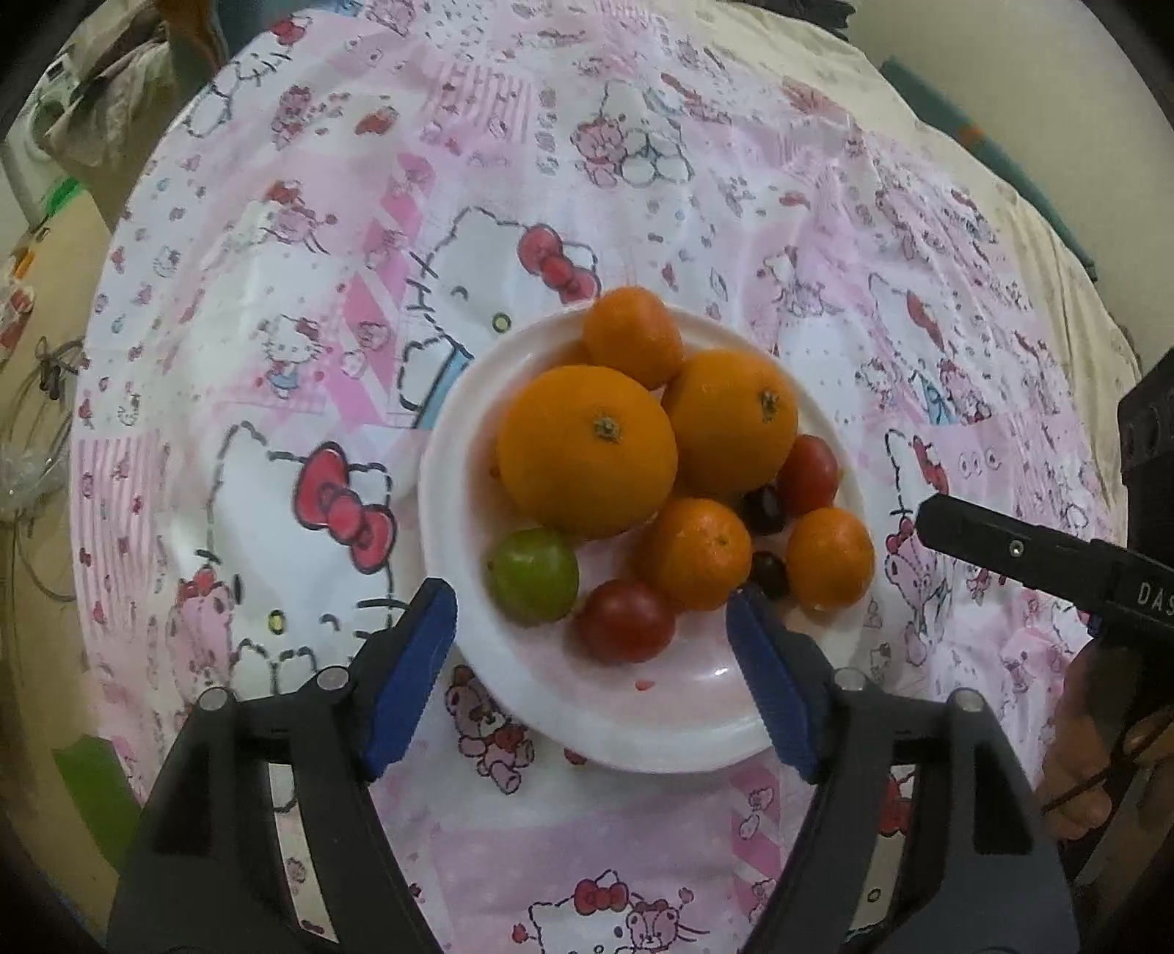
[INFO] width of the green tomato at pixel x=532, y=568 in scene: 30 millimetres
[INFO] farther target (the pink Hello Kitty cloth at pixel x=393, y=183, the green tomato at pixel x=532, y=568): The pink Hello Kitty cloth
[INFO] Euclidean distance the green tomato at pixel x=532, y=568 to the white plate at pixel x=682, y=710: 80 millimetres
